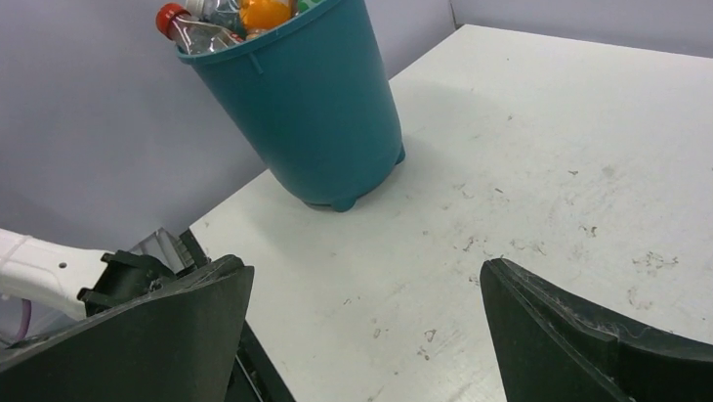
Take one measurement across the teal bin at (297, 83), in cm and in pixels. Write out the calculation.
Real size ≈ 20.0 cm
Edges: (251, 143), (376, 42)
Apparent size = √((376 − 251)² + (143 − 42)²) = 161 px
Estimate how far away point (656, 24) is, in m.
0.618
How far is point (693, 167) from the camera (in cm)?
46.7
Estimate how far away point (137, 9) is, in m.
0.594
